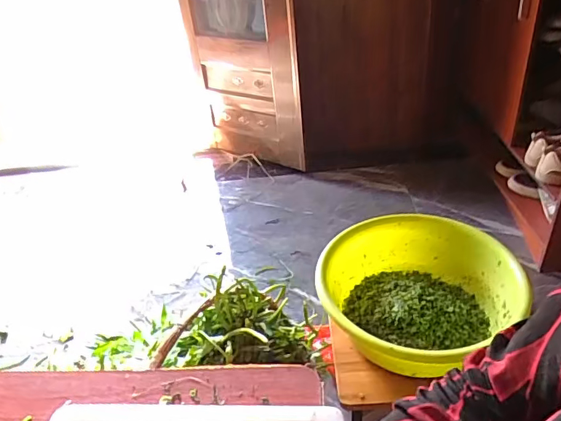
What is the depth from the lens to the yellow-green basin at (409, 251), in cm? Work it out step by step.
Edges: (315, 290), (532, 290)
Physical size parallel to the image plane ≈ 41.4 cm
Size in the image = 532 − 315 = 217 px
Focal length ≈ 470 px
Distance from the camera = focal length × physical size / size in the image = 470 × 41.4 / 217 = 89.7 cm
